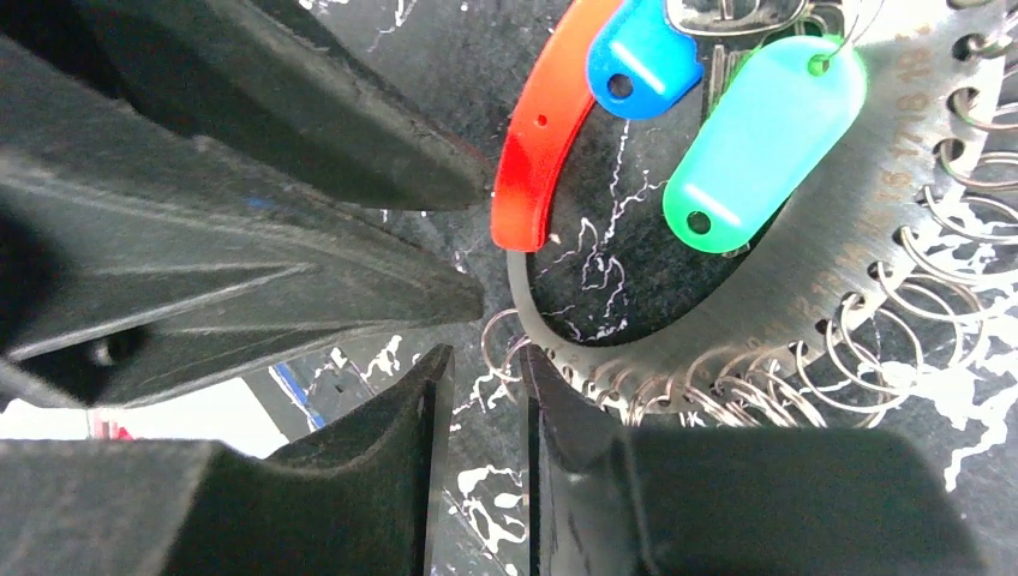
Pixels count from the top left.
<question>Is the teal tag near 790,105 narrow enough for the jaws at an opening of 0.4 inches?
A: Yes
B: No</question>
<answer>B</answer>
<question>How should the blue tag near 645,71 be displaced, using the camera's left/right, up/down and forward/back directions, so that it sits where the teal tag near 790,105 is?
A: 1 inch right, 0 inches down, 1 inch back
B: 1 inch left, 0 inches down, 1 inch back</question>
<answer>A</answer>
